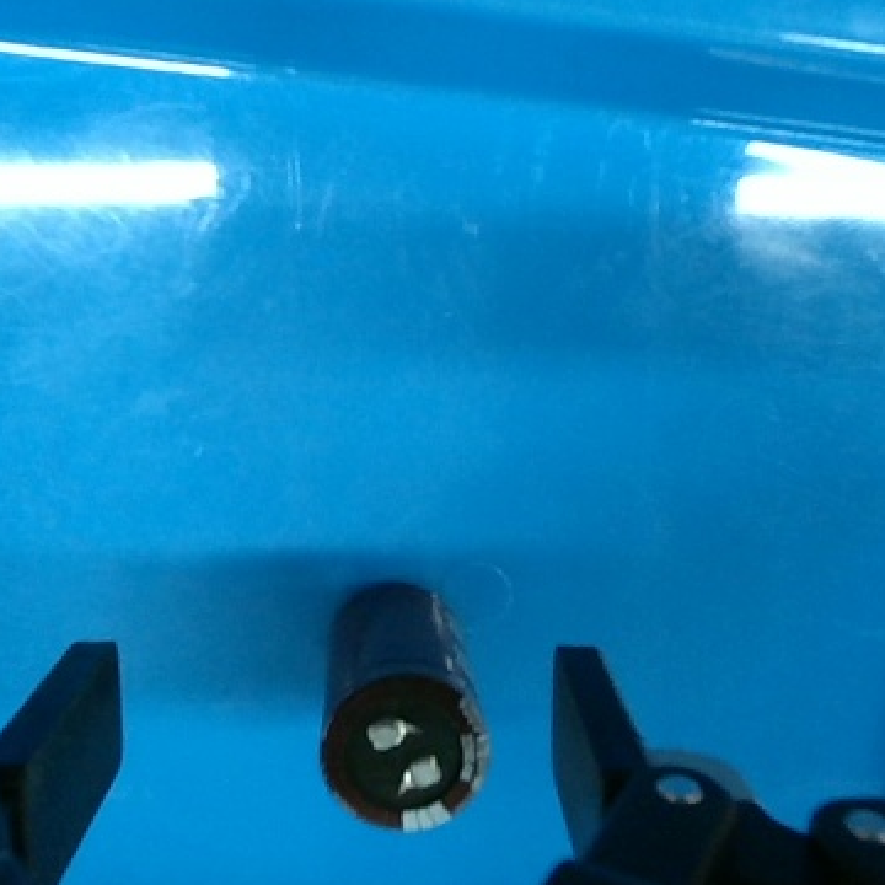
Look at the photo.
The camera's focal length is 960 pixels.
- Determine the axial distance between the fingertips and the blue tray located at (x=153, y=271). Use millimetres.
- approx. 42 millimetres
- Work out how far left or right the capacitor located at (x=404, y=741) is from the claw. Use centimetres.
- right: 1.2 centimetres
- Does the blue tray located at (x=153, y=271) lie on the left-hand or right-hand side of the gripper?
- left
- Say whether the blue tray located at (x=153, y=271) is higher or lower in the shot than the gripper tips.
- higher
